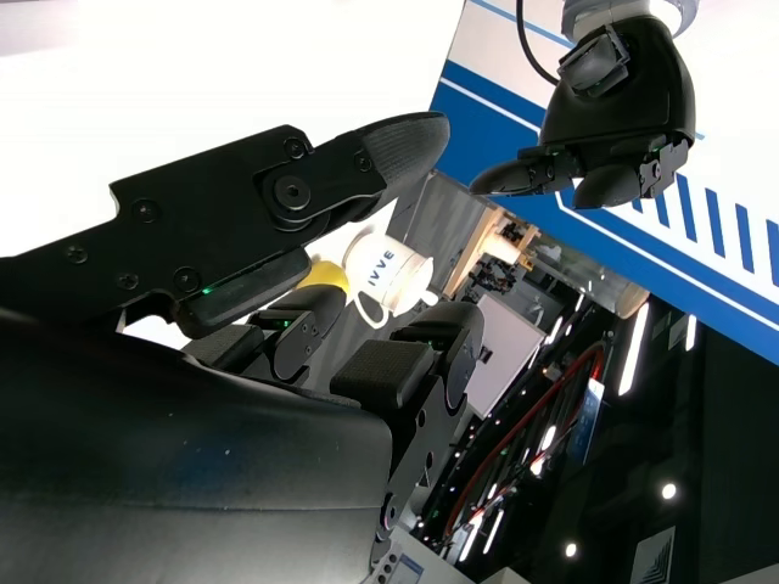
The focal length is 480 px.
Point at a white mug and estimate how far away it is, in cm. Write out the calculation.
Location: (385, 270)
Edges: (345, 263), (417, 300)
Size in pixels = √((417 − 345)² + (300 − 263)²) = 81 px
Real size ≈ 10.8 cm
Depth = focal length × real size / size in pixels = 480 × 10.8 / 81 = 64.0 cm
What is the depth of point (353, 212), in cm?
9.6
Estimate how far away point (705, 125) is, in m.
0.988
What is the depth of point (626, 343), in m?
4.317
